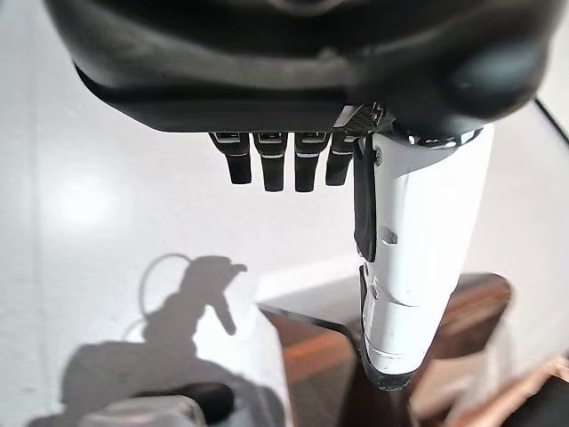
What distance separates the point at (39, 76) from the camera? Roughly 651 mm.
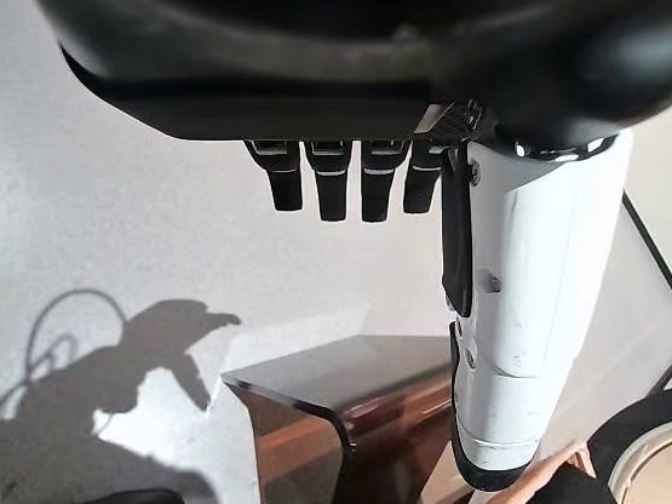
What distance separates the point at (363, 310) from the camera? Roughly 789 mm.
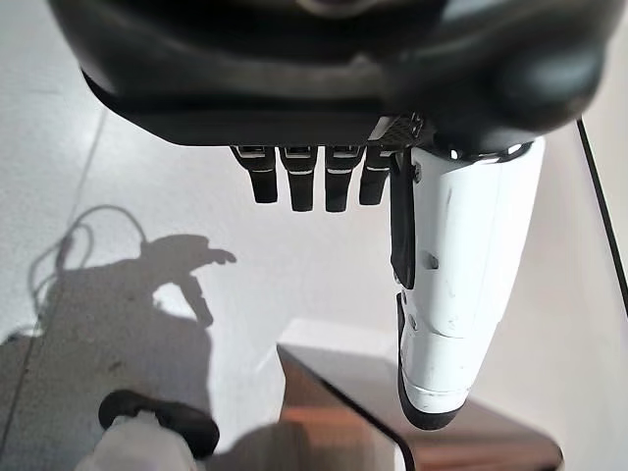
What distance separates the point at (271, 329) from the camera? Roughly 625 mm.
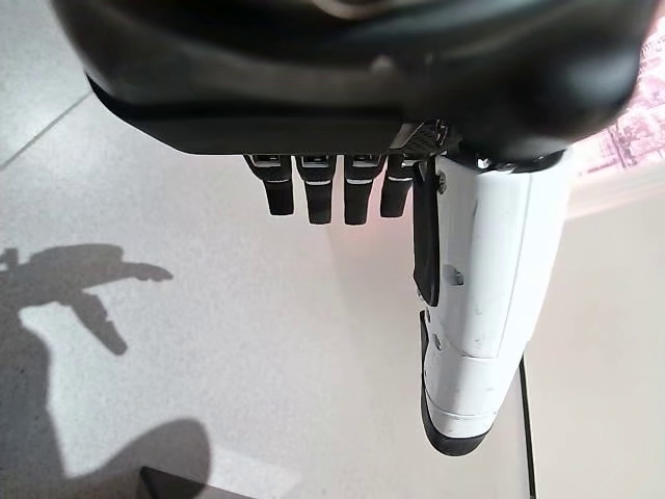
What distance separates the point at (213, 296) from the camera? Roughly 619 mm.
